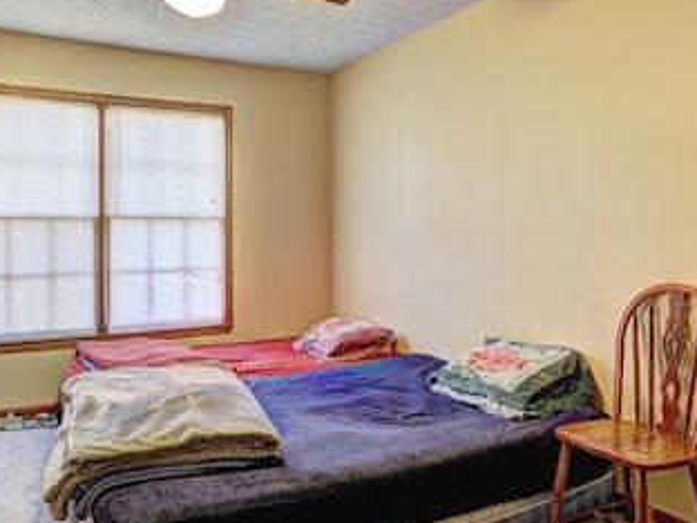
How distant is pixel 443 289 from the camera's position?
3.96 meters

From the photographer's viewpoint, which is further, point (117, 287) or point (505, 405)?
point (117, 287)

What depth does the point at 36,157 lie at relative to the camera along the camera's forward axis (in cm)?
442

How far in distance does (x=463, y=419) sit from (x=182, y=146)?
10.1 ft

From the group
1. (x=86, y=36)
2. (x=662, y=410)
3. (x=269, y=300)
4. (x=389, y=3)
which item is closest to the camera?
(x=662, y=410)

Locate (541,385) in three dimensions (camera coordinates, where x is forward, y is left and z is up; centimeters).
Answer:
(282, -86, -54)

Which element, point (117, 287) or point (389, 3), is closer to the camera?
point (389, 3)

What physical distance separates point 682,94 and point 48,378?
4.16 metres

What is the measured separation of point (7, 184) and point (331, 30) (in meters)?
2.34

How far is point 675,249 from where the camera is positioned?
2509 mm

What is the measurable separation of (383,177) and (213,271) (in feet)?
4.93

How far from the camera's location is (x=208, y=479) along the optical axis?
85.6 inches

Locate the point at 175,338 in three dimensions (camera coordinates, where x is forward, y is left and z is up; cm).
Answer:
(484, 124, -55)

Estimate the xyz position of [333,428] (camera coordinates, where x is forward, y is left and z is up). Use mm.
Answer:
(2730, 50, -685)

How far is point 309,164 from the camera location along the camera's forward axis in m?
5.25

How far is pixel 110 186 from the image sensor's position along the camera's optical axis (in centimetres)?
464

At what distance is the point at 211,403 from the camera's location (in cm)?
247

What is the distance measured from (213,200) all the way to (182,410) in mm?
2773

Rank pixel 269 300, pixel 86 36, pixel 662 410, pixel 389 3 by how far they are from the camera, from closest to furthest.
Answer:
pixel 662 410
pixel 389 3
pixel 86 36
pixel 269 300

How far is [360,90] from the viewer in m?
4.80

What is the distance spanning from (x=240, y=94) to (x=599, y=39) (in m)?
2.93

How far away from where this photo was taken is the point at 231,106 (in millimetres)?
4928

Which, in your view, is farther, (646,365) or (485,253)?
(485,253)
